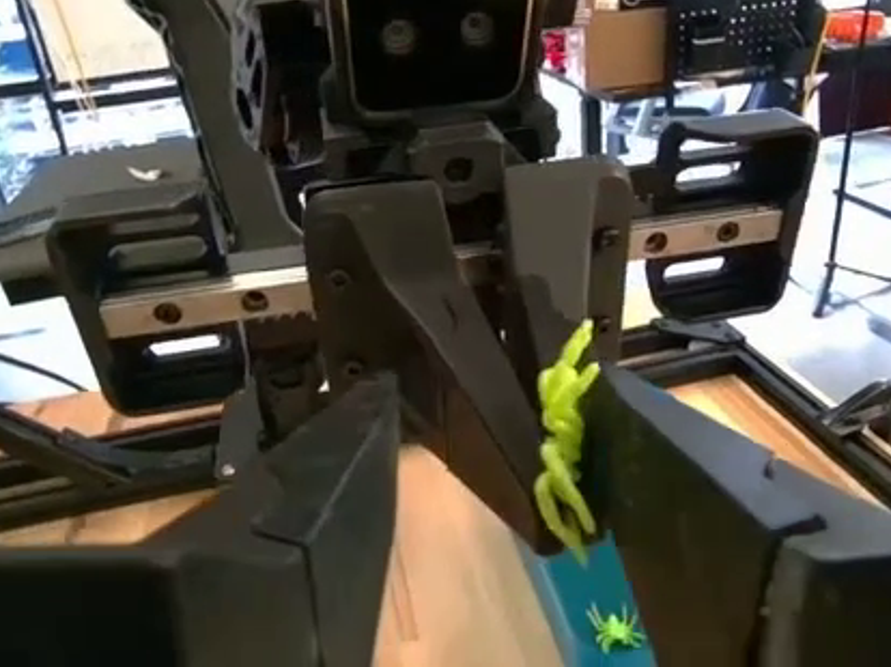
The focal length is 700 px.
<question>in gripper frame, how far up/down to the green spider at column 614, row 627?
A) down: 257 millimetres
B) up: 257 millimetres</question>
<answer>A) down: 257 millimetres</answer>
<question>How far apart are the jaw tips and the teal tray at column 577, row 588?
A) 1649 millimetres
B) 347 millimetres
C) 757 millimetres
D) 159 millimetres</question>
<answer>B) 347 millimetres</answer>
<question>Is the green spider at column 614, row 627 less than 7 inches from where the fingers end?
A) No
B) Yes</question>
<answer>A) No</answer>
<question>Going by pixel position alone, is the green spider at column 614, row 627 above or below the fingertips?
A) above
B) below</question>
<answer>B) below</answer>
